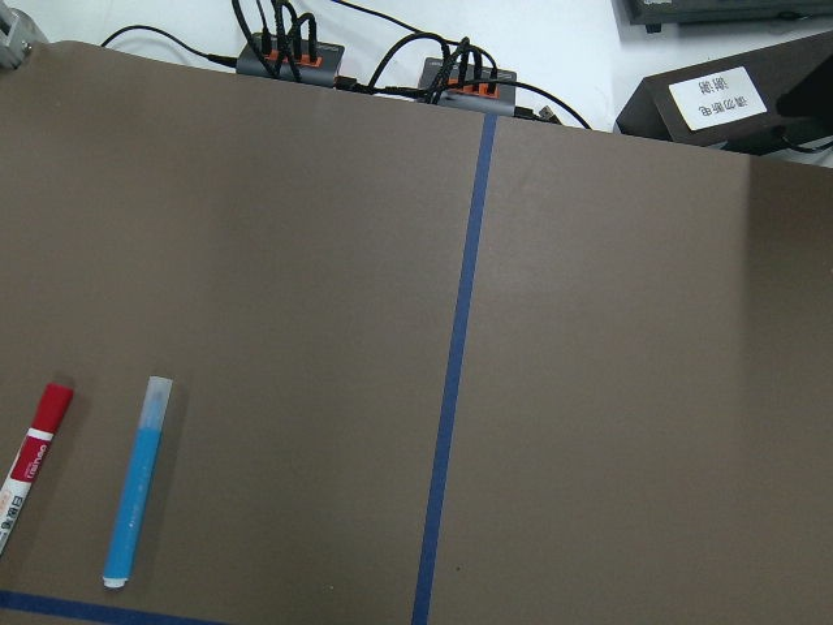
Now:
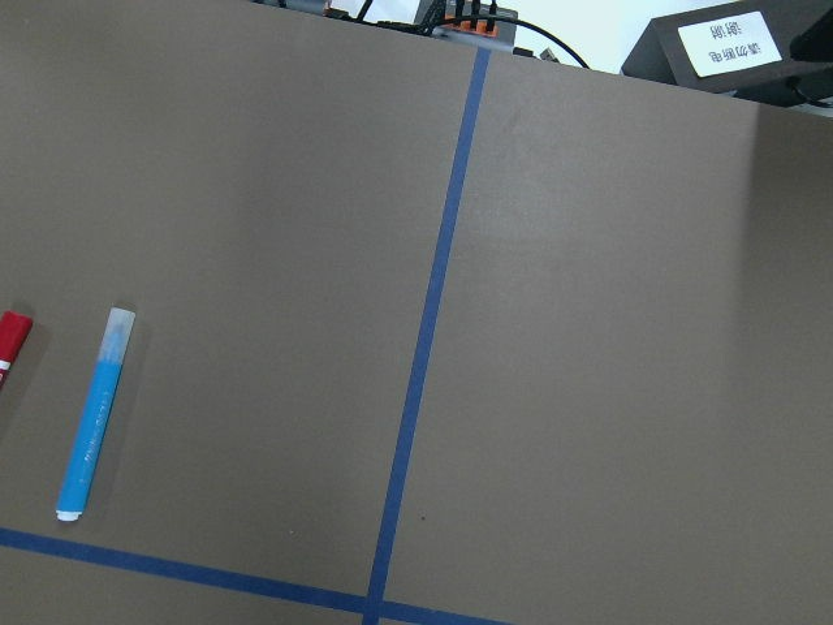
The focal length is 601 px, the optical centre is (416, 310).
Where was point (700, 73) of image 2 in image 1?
[692, 127]
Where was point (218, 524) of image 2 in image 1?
[260, 583]
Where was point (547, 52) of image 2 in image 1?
[545, 110]
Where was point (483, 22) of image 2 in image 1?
[485, 85]
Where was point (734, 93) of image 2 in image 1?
[724, 144]
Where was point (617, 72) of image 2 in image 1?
[613, 127]
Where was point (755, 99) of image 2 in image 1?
[745, 151]
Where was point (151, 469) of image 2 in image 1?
[193, 532]
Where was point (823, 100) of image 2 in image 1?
[805, 145]
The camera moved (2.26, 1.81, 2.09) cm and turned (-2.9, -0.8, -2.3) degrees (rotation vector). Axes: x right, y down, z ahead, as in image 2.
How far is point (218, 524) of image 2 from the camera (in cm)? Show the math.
In image 1: (260, 583)
Lens distortion: small
Without the rotation = (260, 583) rotated by (2.9, 0.8, 2.3) degrees = (262, 540)
Disparity in x = 262 − 218 = 44 px
Pixels from centre = 262 − 416 = -154 px
Depth = (focal length × move right − pixels from centre × move ahead) / disparity = (601 × 2.26 − (-154) × 2.09) / 44 = (1358.26 − (-321.86)) / 44 = 1680.12 / 44 = 38.2 cm
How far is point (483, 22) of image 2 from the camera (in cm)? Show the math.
In image 1: (485, 85)
Lens distortion: small
Without the rotation = (485, 85) rotated by (2.9, 0.8, 2.3) degrees = (505, 52)
Disparity in y = 52 − 22 = 30 px
Pixels from centre = 52 − 310 = -258 px
Depth = (focal length × move down − pixels from centre × move ahead) / disparity = (601 × 1.81 − (-258) × 2.09) / 30 = (1087.81 − (-539.22)) / 30 = 1627.03 / 30 = 54.2 cm
